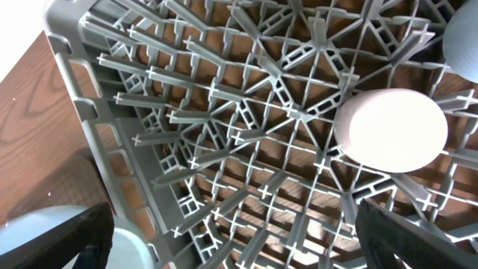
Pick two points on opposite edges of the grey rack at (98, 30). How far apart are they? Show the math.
Actual size ≈ 39.1 cm
Opposite edges: (86, 134), (471, 134)
Size in pixels = 471 − 86 = 385 px
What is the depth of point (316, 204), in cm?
28.4
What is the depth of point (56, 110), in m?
0.447
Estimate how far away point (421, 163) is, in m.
0.160
